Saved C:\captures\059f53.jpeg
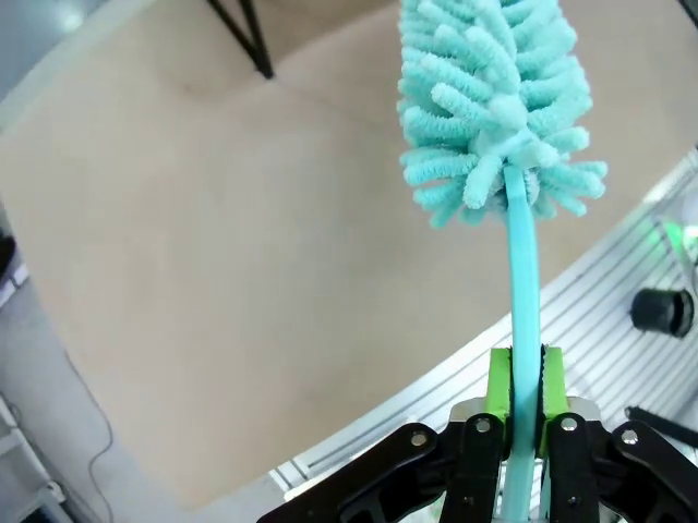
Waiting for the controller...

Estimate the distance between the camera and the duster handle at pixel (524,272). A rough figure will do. 133 millimetres
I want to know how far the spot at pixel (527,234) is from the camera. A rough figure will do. 135 millimetres
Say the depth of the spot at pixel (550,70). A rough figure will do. 135 millimetres
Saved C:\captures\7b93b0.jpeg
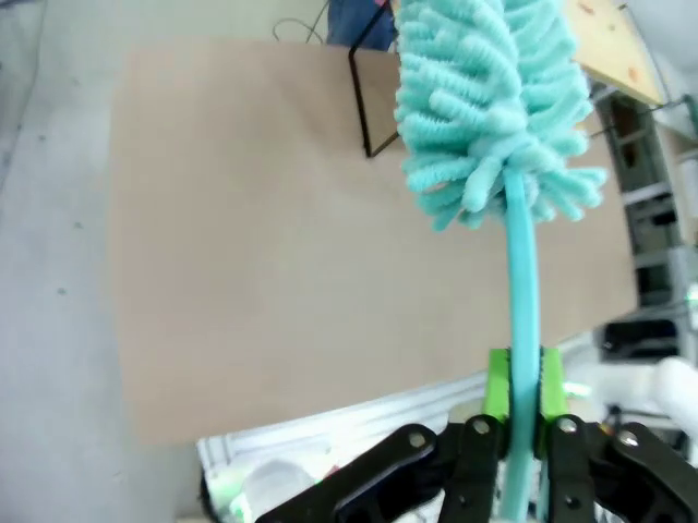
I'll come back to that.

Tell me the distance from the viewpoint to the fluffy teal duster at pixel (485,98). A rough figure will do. 138 millimetres
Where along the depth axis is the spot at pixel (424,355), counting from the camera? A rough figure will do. 670 millimetres
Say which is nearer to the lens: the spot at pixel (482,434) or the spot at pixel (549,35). the spot at pixel (482,434)
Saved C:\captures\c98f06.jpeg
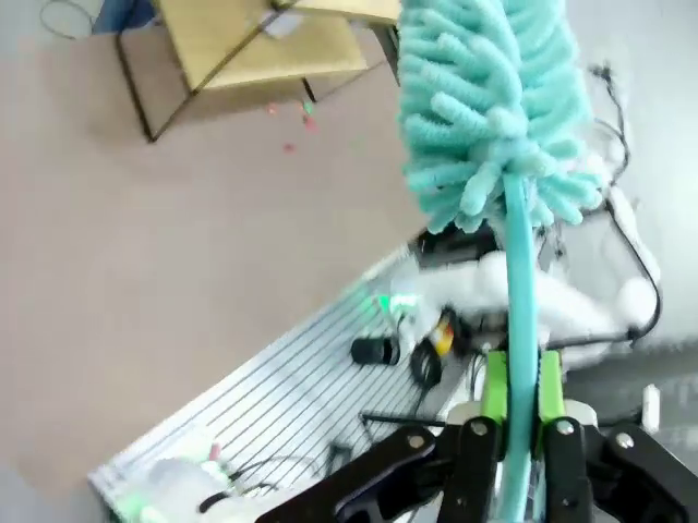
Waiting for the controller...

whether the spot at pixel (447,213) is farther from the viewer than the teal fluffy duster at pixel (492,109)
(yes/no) yes
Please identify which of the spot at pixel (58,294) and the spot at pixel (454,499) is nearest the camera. the spot at pixel (454,499)
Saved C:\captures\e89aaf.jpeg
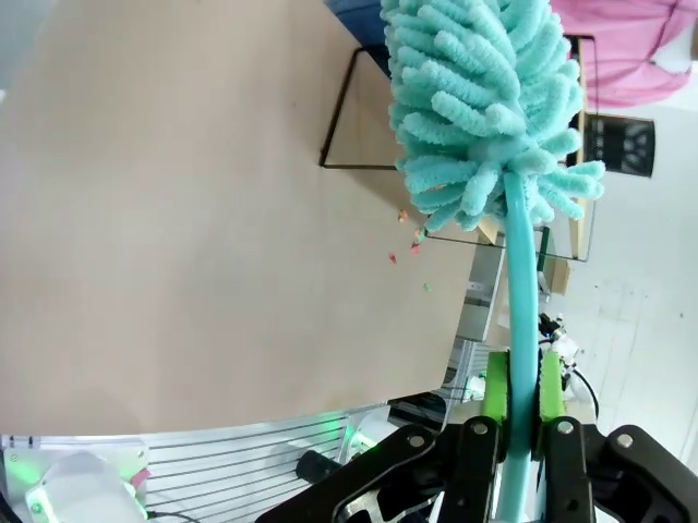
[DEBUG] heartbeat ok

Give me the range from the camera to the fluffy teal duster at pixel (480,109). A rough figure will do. 133 millimetres
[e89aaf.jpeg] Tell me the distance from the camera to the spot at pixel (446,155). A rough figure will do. 147 millimetres
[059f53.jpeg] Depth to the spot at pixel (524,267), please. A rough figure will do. 133 millimetres
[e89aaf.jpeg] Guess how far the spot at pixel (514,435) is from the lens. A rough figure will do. 114 millimetres
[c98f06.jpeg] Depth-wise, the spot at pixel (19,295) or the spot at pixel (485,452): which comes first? the spot at pixel (485,452)
